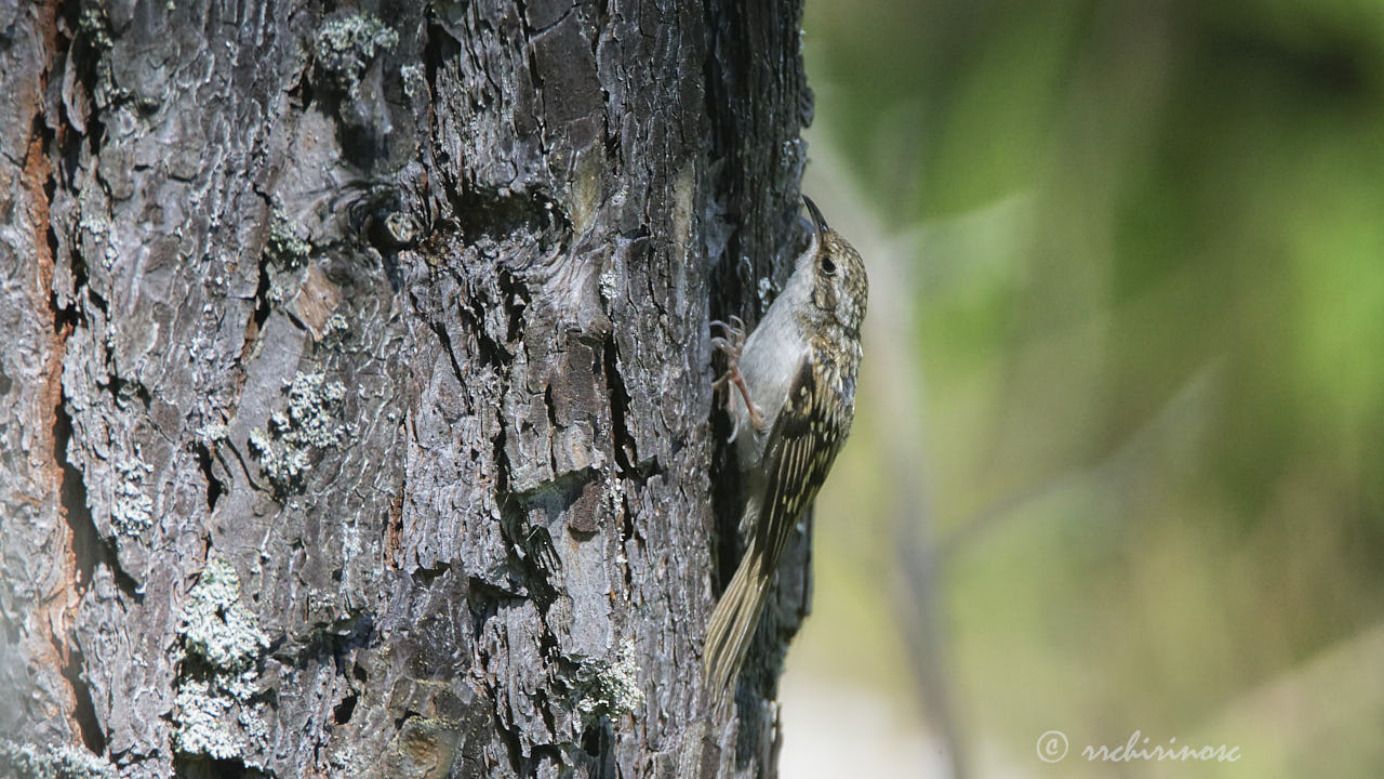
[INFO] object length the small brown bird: 120 millimeters
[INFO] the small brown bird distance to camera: 318 millimeters
